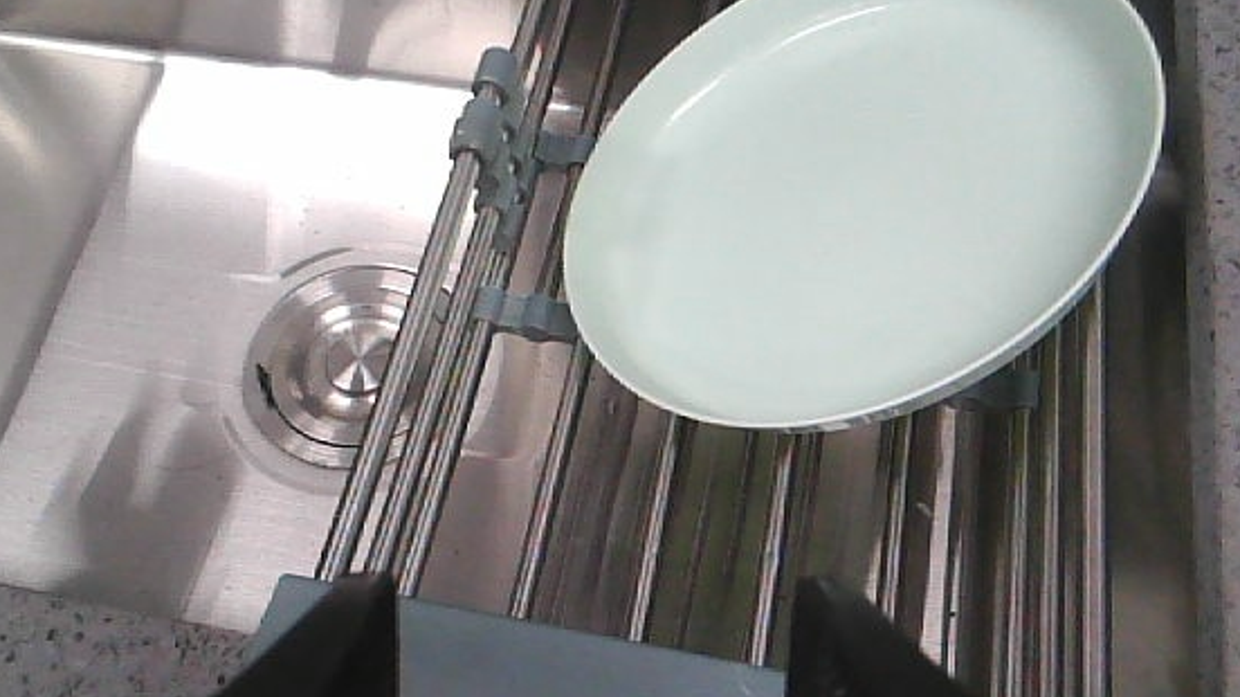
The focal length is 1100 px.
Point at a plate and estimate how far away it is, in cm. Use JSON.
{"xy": [865, 178], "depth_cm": 33.5}
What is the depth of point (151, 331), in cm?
55.3
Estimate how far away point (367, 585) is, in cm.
10.8
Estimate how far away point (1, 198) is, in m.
0.59
